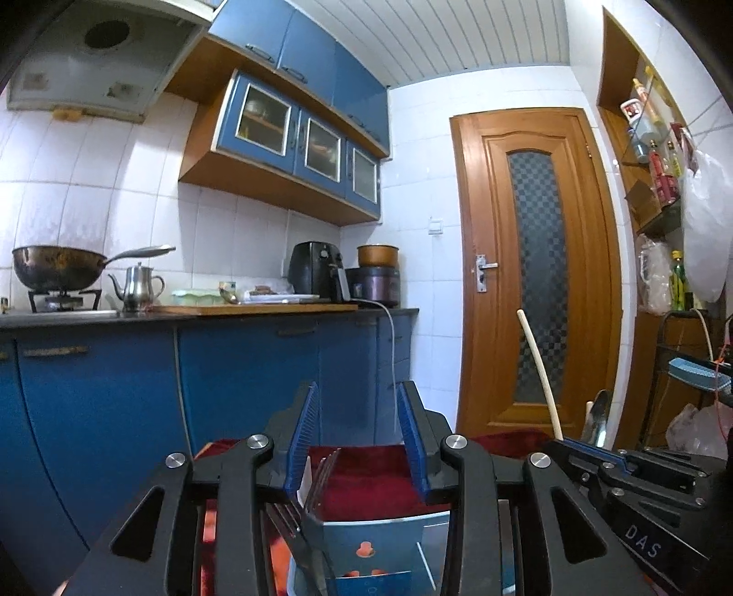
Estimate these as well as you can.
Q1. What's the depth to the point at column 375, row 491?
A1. Approx. 28.5 cm.

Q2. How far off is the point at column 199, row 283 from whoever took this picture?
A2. Approx. 101.7 cm.

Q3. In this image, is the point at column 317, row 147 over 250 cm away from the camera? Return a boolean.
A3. False

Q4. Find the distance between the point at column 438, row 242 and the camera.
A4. Approx. 147.2 cm.

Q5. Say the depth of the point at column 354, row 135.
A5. Approx. 132.8 cm.

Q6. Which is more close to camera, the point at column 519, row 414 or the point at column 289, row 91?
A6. The point at column 289, row 91.

